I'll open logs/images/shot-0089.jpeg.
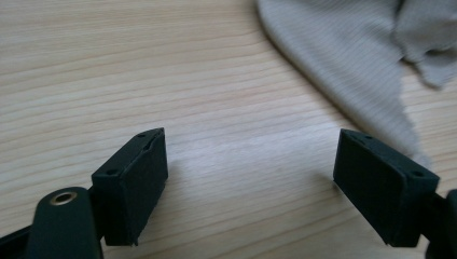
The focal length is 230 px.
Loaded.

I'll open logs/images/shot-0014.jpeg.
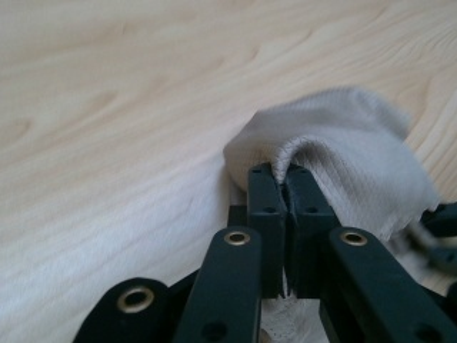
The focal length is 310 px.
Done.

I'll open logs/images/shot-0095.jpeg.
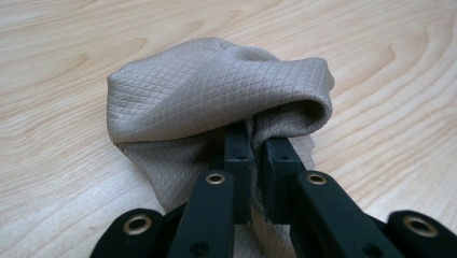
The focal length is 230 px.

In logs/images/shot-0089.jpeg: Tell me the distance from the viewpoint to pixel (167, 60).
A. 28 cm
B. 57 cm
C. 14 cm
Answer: C.
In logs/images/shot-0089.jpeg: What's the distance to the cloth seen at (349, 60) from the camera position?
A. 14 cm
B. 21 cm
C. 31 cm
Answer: A.
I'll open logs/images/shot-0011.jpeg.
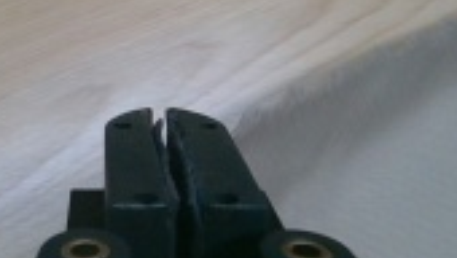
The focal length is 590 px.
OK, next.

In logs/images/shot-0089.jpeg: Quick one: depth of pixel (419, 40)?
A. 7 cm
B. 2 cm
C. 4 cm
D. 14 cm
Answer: D.
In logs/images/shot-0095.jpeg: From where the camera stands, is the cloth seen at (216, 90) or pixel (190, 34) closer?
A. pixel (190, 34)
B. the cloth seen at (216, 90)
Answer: B.
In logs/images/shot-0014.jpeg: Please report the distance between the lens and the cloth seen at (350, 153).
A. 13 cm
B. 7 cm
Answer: A.
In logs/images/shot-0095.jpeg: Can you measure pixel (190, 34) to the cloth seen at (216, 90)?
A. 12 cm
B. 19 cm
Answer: A.
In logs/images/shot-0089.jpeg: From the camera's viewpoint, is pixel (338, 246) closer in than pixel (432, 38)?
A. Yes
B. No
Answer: A.
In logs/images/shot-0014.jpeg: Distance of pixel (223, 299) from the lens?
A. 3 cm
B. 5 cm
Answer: B.
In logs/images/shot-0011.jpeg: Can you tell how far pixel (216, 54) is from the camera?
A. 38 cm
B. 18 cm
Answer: B.
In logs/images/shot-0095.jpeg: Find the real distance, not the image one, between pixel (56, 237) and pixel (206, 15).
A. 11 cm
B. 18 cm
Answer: B.
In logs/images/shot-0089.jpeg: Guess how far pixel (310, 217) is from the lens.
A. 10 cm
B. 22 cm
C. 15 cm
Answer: A.
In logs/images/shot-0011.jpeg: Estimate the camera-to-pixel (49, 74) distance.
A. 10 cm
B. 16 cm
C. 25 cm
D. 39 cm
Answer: B.
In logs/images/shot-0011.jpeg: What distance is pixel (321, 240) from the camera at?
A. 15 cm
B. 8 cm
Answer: B.
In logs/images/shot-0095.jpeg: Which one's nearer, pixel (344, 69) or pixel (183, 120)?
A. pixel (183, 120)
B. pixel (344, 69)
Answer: A.
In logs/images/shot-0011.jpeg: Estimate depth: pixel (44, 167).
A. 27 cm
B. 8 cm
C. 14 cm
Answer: C.
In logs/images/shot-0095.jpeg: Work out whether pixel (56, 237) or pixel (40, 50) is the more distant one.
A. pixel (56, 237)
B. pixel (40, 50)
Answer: B.
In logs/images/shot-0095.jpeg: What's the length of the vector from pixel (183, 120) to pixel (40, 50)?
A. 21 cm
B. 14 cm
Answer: B.
